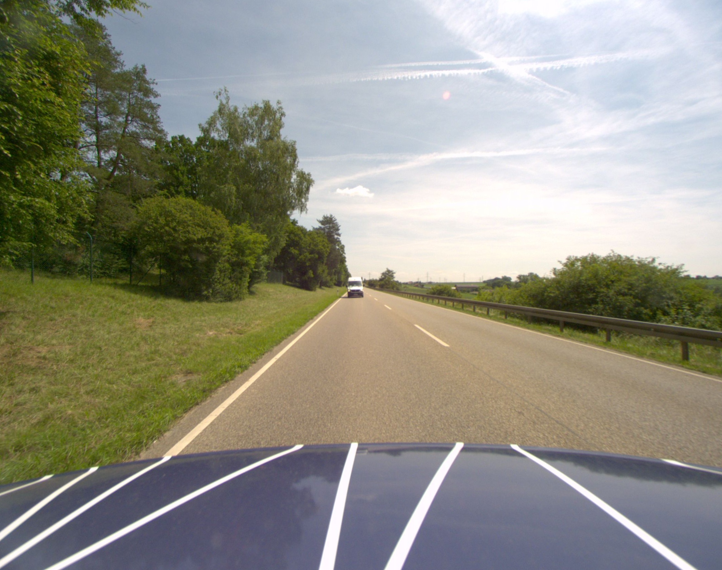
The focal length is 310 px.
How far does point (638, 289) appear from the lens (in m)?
12.5

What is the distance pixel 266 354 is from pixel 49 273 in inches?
778

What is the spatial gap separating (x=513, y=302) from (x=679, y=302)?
660 cm

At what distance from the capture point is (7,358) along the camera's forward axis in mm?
5989

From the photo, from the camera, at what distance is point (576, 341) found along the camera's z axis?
9.42 meters

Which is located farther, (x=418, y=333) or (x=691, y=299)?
(x=691, y=299)

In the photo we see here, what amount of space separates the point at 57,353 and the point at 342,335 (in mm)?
7115

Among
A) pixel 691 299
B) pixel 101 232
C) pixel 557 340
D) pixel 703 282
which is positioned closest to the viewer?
pixel 557 340

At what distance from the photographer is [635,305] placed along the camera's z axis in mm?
11576

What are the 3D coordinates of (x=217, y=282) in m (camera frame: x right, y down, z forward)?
(-8.89, -0.13, 19.00)

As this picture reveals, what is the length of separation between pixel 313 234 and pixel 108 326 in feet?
168

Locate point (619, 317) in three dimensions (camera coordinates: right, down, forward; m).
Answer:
(10.13, 1.28, 12.47)

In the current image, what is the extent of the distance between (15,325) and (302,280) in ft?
180

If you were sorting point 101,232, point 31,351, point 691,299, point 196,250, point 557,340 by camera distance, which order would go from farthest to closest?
point 101,232, point 196,250, point 691,299, point 557,340, point 31,351

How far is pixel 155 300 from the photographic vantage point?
1493 centimetres

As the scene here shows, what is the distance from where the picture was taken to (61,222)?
8.27 m

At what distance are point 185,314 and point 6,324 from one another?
657cm

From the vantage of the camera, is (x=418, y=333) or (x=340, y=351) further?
(x=418, y=333)

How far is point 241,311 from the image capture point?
18.2m

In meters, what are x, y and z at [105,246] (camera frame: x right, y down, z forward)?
(-18.28, -2.74, 21.82)

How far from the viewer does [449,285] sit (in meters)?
37.3

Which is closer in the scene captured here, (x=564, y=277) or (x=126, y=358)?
(x=126, y=358)

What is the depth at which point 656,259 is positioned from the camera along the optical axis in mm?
12246
